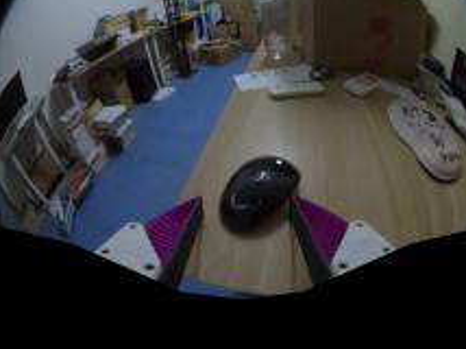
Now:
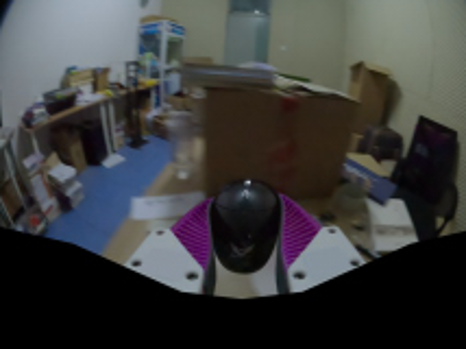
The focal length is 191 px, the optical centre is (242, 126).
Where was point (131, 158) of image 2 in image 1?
[183, 87]
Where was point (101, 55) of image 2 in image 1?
[133, 0]
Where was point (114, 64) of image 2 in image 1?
[150, 3]
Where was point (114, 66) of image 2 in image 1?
[151, 5]
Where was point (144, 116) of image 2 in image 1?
[190, 47]
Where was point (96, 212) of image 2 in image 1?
[153, 145]
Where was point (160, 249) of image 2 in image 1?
on the gripper
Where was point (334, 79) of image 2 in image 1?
hidden
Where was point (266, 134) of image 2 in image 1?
[367, 4]
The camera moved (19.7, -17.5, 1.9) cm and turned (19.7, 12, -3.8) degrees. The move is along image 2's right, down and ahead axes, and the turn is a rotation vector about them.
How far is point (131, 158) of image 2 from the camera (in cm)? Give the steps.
Same point in image 1: (183, 87)
Lens distortion: too large to triangulate
Estimated depth ≈ 200.2 cm
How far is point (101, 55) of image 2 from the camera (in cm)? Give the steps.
Same point in image 1: (133, 0)
Lens distortion: too large to triangulate
Estimated depth ≈ 209.1 cm
